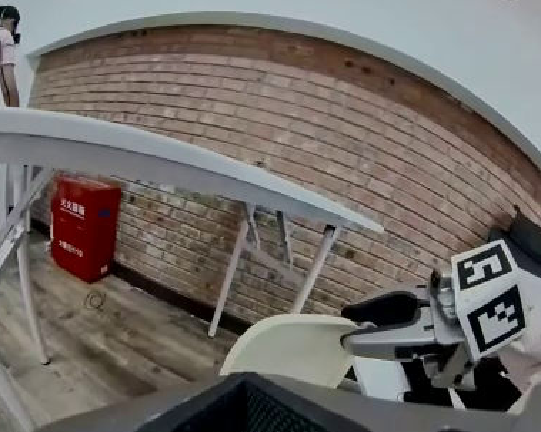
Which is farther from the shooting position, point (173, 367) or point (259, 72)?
point (259, 72)

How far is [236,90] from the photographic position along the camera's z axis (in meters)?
0.92

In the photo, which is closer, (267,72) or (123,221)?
(267,72)

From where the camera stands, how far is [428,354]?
16.7 cm

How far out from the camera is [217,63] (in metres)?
0.92

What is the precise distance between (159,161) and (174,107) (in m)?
0.99

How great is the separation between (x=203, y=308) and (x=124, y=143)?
1053 mm

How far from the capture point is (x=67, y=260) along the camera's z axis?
0.89 metres

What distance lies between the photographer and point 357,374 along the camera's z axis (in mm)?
420

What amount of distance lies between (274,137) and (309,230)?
0.42 meters

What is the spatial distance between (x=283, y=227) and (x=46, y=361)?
92.9 centimetres

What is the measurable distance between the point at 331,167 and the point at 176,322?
1013mm

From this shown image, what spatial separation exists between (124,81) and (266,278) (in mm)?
1316

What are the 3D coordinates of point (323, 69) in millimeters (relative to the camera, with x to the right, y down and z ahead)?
(235, -633, 872)

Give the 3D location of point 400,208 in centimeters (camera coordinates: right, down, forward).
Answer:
(54.6, -4.6, 87.1)

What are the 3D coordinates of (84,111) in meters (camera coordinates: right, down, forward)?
(-1.103, -0.716, 1.027)

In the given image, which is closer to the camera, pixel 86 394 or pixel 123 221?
pixel 86 394

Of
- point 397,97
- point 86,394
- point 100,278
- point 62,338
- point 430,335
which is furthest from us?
point 100,278

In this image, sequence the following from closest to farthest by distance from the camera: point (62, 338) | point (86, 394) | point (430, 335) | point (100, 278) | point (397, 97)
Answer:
1. point (430, 335)
2. point (86, 394)
3. point (62, 338)
4. point (397, 97)
5. point (100, 278)

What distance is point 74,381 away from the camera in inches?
15.41

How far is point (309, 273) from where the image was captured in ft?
2.00

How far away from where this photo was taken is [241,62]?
2.984ft

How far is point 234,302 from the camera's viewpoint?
0.99m
